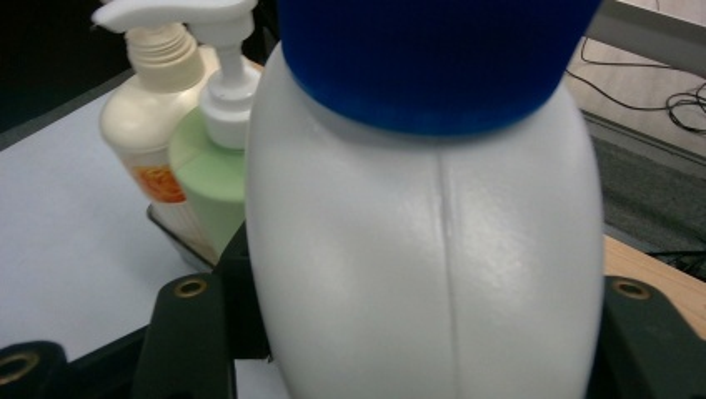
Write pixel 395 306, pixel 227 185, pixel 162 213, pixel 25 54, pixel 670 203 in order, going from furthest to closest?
pixel 670 203 > pixel 25 54 > pixel 162 213 > pixel 227 185 > pixel 395 306

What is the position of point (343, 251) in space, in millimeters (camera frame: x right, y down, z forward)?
(-1, 9, 62)

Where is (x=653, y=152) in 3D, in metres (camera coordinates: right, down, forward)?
(1.153, -0.179, 1.375)

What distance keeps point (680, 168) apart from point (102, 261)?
1.76 m

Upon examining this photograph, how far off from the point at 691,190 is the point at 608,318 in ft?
5.48

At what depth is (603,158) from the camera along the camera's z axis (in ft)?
4.39

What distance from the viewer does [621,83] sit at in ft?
5.31

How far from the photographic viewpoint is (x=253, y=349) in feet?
0.26

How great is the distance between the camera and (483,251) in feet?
0.20

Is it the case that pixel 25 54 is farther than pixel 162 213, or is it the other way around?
pixel 25 54

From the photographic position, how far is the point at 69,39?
1190 millimetres

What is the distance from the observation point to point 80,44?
1.22 metres

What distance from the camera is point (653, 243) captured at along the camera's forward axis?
1.15 metres

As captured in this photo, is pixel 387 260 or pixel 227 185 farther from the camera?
pixel 227 185

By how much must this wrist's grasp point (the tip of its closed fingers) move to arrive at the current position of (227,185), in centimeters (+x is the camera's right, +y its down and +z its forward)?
(-6.6, -1.3, 5.2)

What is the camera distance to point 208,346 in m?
0.06

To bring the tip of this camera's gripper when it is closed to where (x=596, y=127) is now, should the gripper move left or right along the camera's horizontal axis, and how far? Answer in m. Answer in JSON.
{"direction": "right", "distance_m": 0.972}

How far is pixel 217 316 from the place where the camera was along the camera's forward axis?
0.07 meters

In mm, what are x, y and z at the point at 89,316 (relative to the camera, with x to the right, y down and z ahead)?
(-225, 101, 307)

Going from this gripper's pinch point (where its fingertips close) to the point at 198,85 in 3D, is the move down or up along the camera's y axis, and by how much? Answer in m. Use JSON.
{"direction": "up", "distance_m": 0.070}

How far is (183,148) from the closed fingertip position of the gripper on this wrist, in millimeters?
113

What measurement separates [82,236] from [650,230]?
1.49m

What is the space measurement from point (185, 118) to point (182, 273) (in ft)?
0.65

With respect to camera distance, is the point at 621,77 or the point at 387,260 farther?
the point at 621,77

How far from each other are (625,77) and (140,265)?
6.731 ft

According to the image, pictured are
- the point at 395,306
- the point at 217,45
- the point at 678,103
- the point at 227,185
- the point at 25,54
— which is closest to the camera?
the point at 395,306
